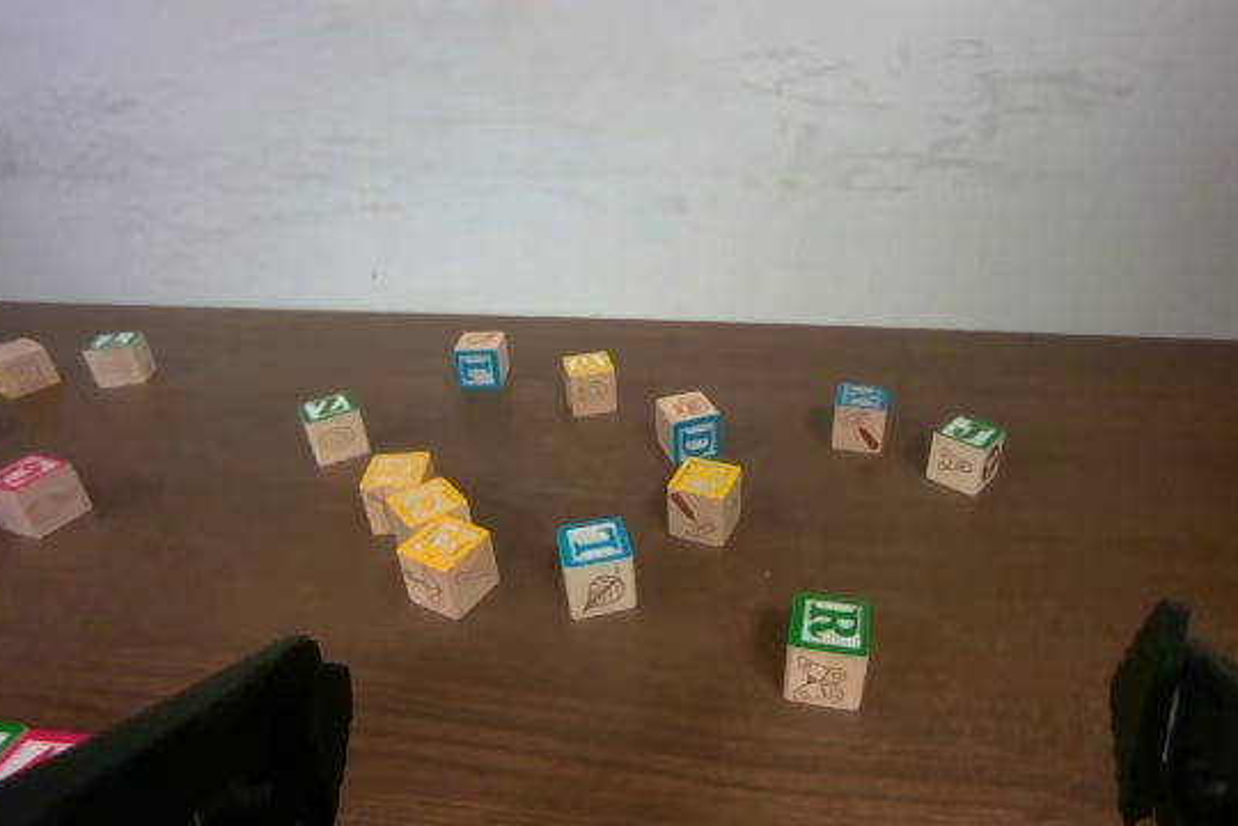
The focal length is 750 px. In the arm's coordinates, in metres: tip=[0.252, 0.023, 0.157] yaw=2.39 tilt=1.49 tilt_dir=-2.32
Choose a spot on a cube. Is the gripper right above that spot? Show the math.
Cube: at (828, 650)
Where the gripper would land: below the image
Offset right in the image ≈ 0.047 m
Offset up in the image ≈ 0.134 m
Image right, in the arm's axes = (cos(yaw), sin(yaw)) = (cos(2.39), sin(2.39)) = (-0.731, 0.683)
Image up, in the arm's axes = (-sin(yaw), cos(yaw)) = (-0.683, -0.731)
Move = offset right × image right + offset up × image up = 0.047 × (-0.731, 0.683) + 0.134 × (-0.683, -0.731) = (-0.126, -0.066) m
Target = tip + move = (0.252, 0.023) + (-0.126, -0.066) = (0.126, -0.043) m
Length of the move = √((-0.126)² + (-0.066)²) = 0.142 m
Lined up (within 0.02 m)? 0.142 ≥ 0.02, so no
